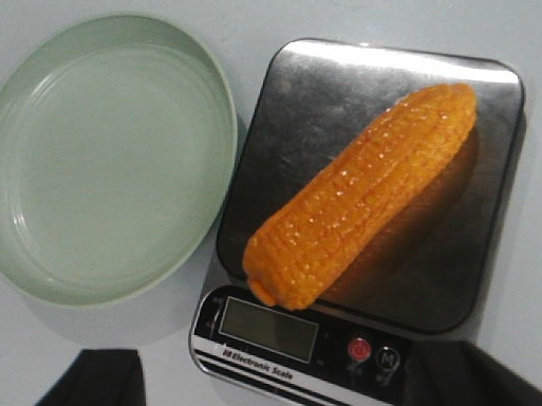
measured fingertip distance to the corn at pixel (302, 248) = 12.3 cm
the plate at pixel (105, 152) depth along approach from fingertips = 26.1 cm
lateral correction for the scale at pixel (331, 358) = right
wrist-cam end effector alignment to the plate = left: 11.4 cm and up: 0.2 cm
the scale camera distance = 27.3 cm
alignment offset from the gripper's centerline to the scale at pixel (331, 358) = right: 3.2 cm and down: 8.2 cm
